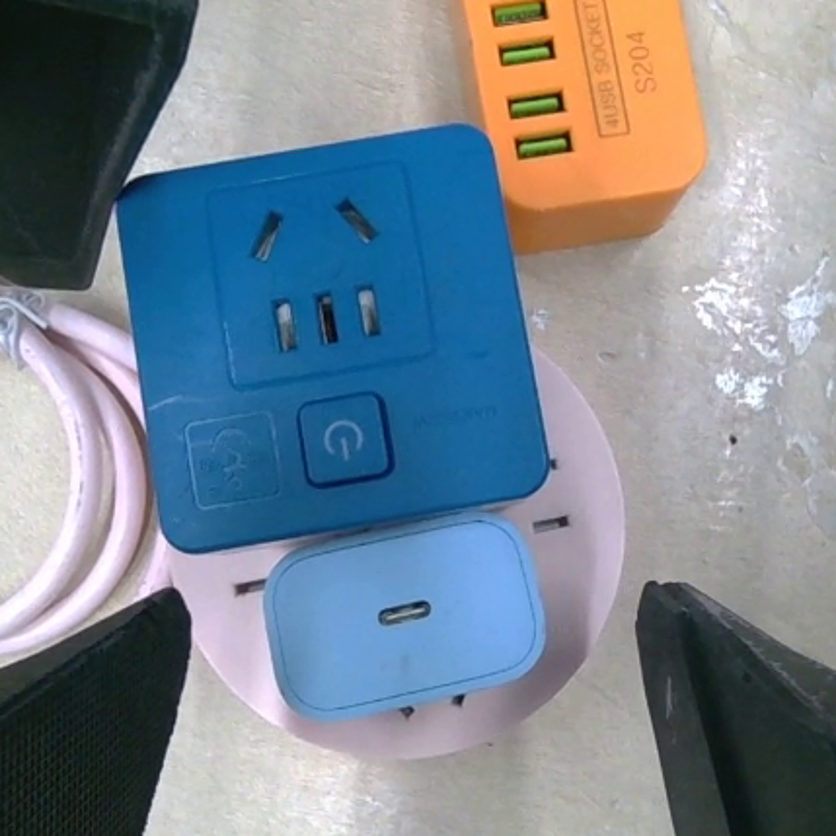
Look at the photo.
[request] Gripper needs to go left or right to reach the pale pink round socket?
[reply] Right
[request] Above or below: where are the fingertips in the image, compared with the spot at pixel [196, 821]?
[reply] Above
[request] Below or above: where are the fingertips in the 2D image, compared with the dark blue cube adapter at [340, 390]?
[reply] Below
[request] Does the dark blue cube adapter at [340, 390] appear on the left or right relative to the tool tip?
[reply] Left
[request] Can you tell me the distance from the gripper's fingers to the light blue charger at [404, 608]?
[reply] Approximately 0.8 inches
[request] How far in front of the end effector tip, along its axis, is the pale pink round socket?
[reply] Approximately 1.4 inches
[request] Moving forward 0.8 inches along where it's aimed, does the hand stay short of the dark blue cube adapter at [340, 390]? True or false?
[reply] False
